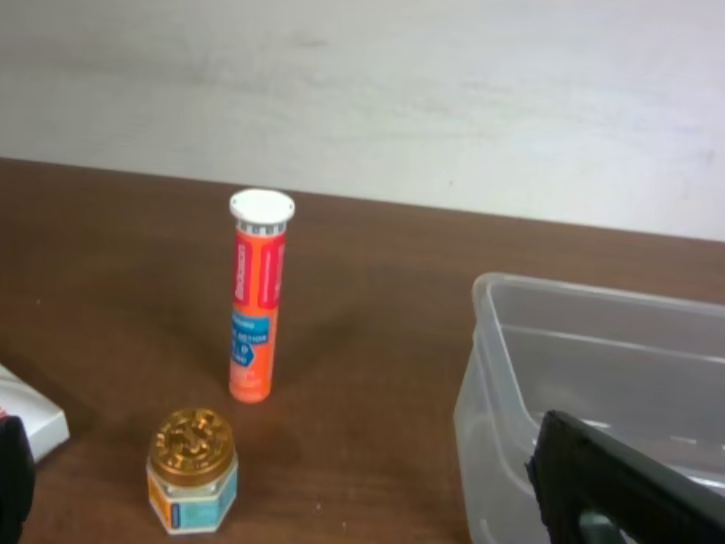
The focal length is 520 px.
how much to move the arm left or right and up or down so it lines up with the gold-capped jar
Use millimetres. Left: 43 mm, down: 113 mm.
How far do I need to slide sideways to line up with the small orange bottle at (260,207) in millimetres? Left: 15 mm.
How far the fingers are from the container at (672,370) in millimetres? About 330 mm.
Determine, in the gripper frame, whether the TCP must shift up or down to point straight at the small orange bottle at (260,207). Down.
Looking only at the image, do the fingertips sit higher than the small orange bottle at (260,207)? No.
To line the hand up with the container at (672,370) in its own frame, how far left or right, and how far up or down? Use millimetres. Right: 239 mm, down: 131 mm.
